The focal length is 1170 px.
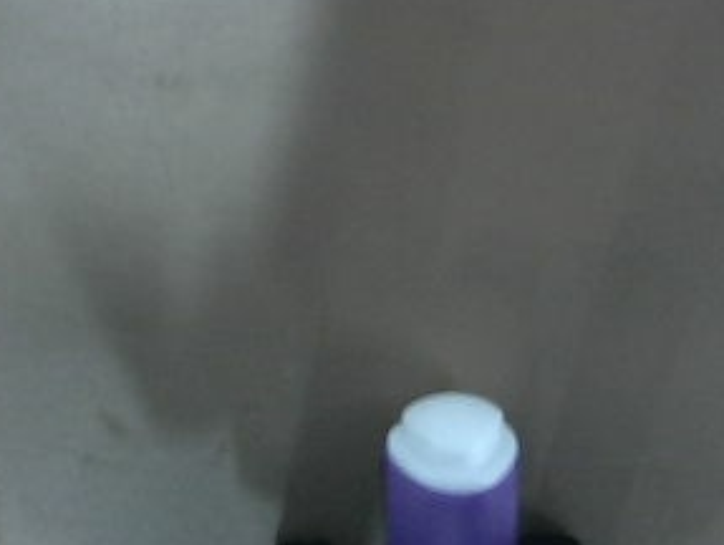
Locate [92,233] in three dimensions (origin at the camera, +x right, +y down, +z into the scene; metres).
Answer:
(-0.032, -0.005, 0.136)

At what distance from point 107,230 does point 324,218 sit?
0.083 feet

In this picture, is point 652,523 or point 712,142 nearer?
point 712,142

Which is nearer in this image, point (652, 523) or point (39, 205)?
point (39, 205)

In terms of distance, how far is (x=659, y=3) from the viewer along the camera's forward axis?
127 mm

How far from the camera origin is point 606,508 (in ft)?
0.509

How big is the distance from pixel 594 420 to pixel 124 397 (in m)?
0.059

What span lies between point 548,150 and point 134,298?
0.052m

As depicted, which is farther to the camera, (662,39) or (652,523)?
(652,523)

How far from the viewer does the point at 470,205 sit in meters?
0.137

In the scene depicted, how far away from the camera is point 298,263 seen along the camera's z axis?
0.139 metres

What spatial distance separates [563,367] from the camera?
5.75 inches

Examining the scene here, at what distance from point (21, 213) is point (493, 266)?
56 mm

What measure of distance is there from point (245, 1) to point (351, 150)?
2.1cm

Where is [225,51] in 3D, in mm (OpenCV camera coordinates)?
(-15, -24, 128)

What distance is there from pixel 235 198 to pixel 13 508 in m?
0.052

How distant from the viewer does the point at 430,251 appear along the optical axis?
0.139 metres

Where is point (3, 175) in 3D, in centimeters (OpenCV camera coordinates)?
(-4.1, -1.1, 13.3)

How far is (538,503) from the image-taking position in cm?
15.5

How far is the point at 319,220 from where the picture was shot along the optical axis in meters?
0.137

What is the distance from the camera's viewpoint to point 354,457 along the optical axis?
0.494 feet
